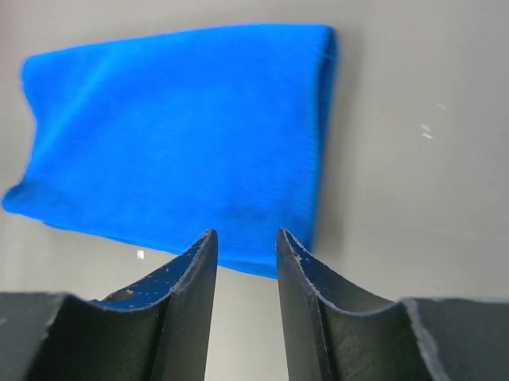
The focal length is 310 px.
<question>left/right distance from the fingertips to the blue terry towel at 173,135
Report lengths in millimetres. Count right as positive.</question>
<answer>-62</answer>
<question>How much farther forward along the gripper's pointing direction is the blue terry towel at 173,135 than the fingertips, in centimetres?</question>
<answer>12.1</answer>
